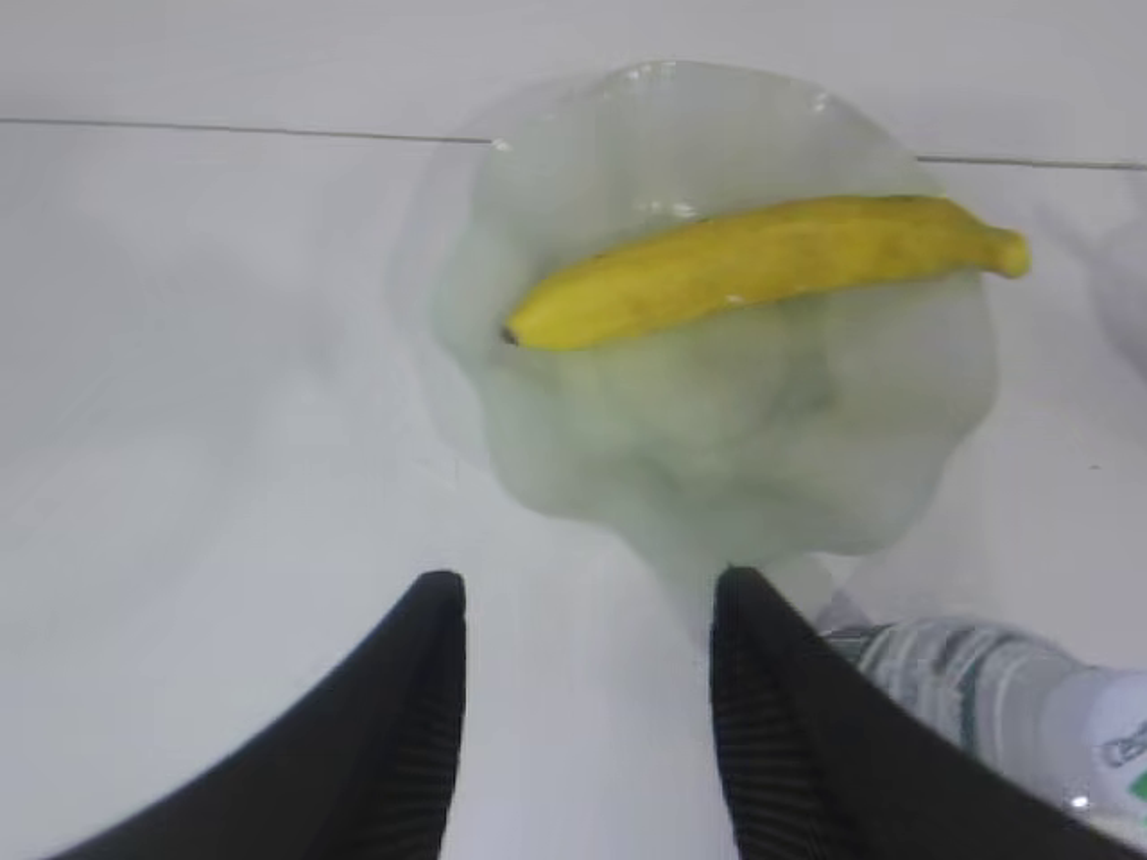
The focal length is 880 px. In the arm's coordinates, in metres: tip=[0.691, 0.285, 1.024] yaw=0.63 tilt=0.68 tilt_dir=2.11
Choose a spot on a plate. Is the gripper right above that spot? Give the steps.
Plate: at (717, 450)
Spot straight below the gripper: (536, 667)
Offset right in the picture ≈ 0.075 m
Offset up in the picture ≈ 0.090 m
Picture right, in the arm's axes = (cos(yaw), sin(yaw)) = (cos(0.63), sin(0.63)) = (0.808, 0.589)
Picture up, in the arm's axes = (-sin(yaw), cos(yaw)) = (-0.589, 0.808)
Move = offset right × picture right + offset up × picture up = 0.075 × (0.808, 0.589) + 0.090 × (-0.589, 0.808) = (0.008, 0.117) m
New position = tip + move = (0.691, 0.285) + (0.008, 0.117) = (0.699, 0.402) m
Length of the move = √(0.008² + 0.117²) = 0.117 m
Lined up (within 0.02 m)? 0.117 ≥ 0.02, so no
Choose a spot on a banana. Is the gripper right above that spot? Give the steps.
Banana: at (753, 269)
Spot straight below the gripper: (536, 667)
Offset right in the picture ≈ 0.085 m
Offset up in the picture ≈ 0.158 m
Picture right, in the arm's axes = (cos(yaw), sin(yaw)) = (cos(0.63), sin(0.63)) = (0.808, 0.589)
Picture up, in the arm's axes = (-sin(yaw), cos(yaw)) = (-0.589, 0.808)
Move = offset right × picture right + offset up × picture up = 0.085 × (0.808, 0.589) + 0.158 × (-0.589, 0.808) = (-0.024, 0.178) m
New position = tip + move = (0.691, 0.285) + (-0.024, 0.178) = (0.667, 0.463) m
Length of the move = √((-0.024)² + 0.178²) = 0.180 m
Lined up (within 0.02 m)? 0.180 ≥ 0.02, so no
